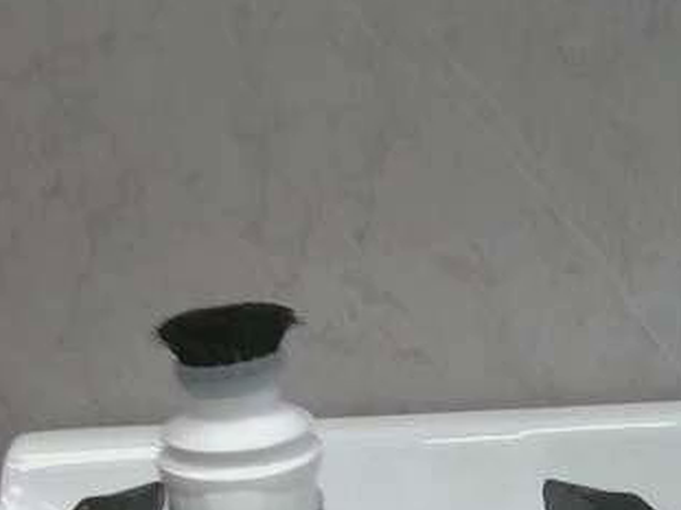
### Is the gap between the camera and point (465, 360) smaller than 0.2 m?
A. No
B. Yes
A. No

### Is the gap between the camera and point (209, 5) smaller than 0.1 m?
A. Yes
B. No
B. No

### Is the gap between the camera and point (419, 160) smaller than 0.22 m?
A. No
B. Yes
A. No

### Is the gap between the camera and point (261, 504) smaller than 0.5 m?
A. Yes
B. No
A. Yes

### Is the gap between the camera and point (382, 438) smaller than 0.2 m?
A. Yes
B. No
B. No

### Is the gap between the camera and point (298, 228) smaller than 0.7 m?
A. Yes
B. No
A. Yes

